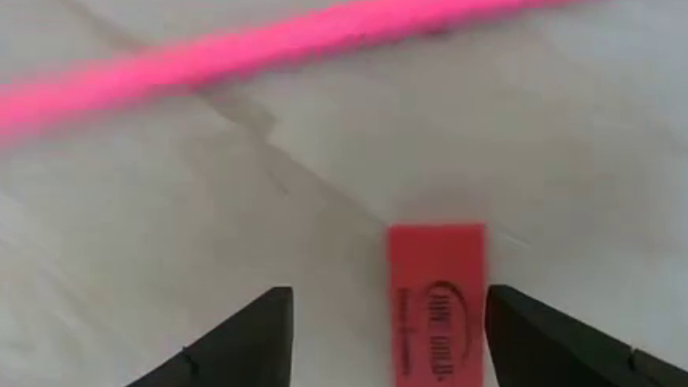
Say the depth of the spot at (582,335).
A: 3 inches
B: 5 inches
A: 3 inches
Camera distance of the red eraser at (436,318)?
A: 2 inches
B: 9 inches
C: 4 inches
C: 4 inches
Which is the far one, the spot at (420,267) or the spot at (531,383)?
A: the spot at (420,267)
B: the spot at (531,383)
A: the spot at (420,267)
depth from camera for the spot at (122,29)
A: 7 inches
B: 4 inches
B: 4 inches
From the camera, how far is the pink pencil at (244,42)?
A: 4 inches
B: 9 inches
C: 6 inches
A: 4 inches
